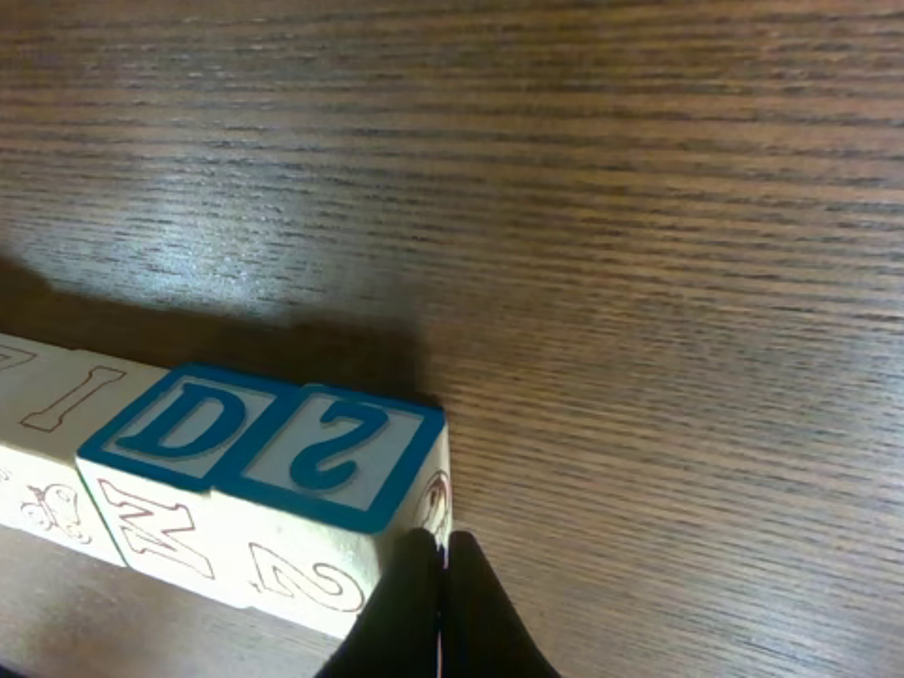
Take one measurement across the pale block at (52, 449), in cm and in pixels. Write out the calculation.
True size ≈ 3.8 cm
Opposite edges: (33, 531), (75, 351)
Apparent size = √((75 - 33)² + (531 - 351)²) = 185 px
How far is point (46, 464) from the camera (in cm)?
10.9
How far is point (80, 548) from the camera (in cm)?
12.1
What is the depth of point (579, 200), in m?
0.080
